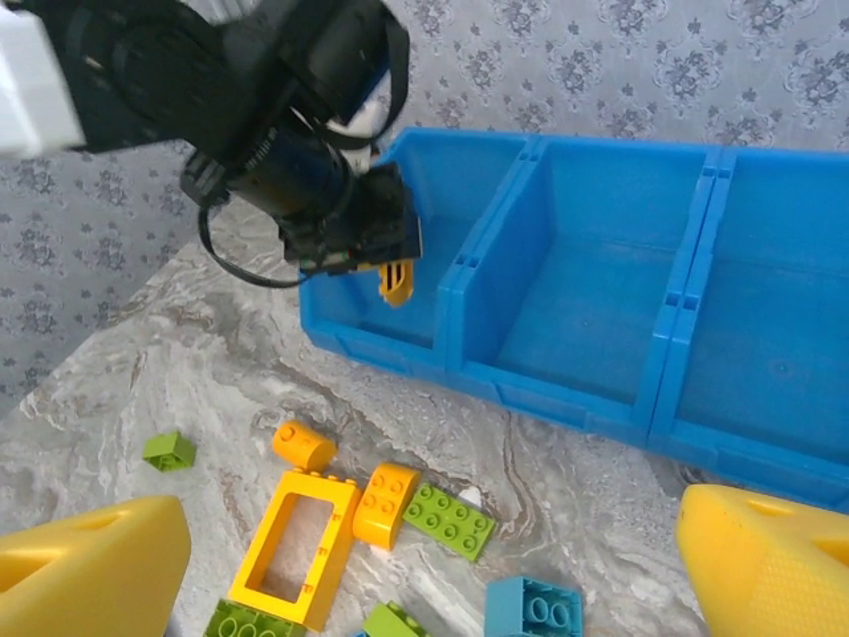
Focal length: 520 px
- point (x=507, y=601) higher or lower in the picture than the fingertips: lower
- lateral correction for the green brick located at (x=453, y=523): right
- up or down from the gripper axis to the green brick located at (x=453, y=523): down
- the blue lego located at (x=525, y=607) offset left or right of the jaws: right: 6 centimeters
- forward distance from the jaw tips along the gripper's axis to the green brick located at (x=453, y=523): 21 centimeters
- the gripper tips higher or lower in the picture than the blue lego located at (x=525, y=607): higher
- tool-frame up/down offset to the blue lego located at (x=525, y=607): down: 22 centimeters
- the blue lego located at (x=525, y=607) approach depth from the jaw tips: 14 centimeters
